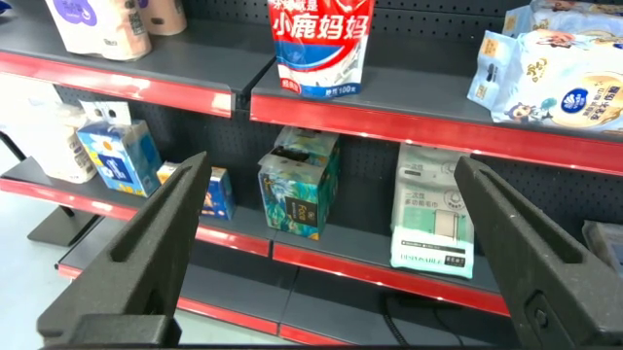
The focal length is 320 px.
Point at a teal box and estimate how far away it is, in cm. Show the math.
Position in the image: (120, 146)
Opposite edges: (97, 170), (153, 142)
Size in pixels = √((153 - 97)² + (170 - 142)²) = 63 px
True size ≈ 15.4 cm
Distance = focal length · true size / size in pixels = 320 · 15.4 / 63 = 78.2 cm
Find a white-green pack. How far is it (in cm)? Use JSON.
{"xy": [431, 222], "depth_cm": 71.3}
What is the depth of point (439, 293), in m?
0.69
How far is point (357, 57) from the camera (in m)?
0.46
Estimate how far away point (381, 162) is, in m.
0.87
